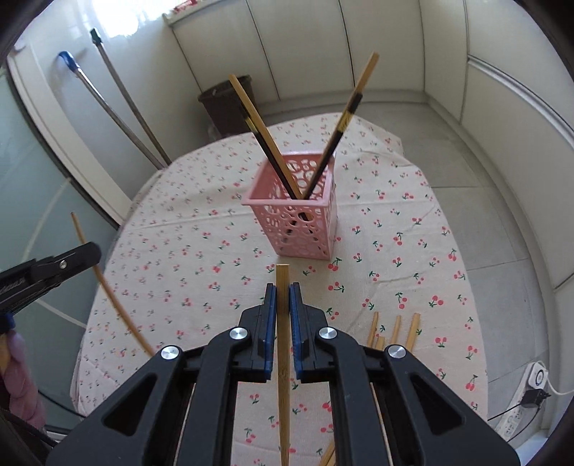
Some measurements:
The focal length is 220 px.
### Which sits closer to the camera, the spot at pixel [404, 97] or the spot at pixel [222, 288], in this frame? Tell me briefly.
the spot at pixel [222, 288]

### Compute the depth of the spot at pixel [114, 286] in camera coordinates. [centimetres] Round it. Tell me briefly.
32 cm, roughly.

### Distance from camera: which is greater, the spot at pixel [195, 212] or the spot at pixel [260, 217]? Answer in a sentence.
The spot at pixel [195, 212] is deeper.

